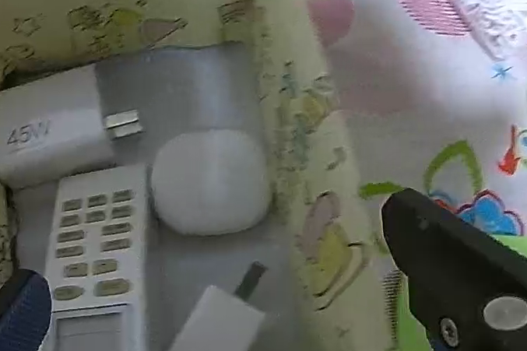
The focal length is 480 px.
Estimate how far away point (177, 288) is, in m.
0.211
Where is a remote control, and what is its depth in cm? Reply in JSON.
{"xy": [94, 299], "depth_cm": 16.7}
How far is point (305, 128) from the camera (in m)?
0.154
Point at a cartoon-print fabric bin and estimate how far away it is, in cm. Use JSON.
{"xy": [312, 135], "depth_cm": 14.8}
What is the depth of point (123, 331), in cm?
15.6
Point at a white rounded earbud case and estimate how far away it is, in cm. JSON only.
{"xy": [211, 182], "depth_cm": 20.5}
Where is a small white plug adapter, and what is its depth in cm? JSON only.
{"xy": [215, 345], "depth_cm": 16.6}
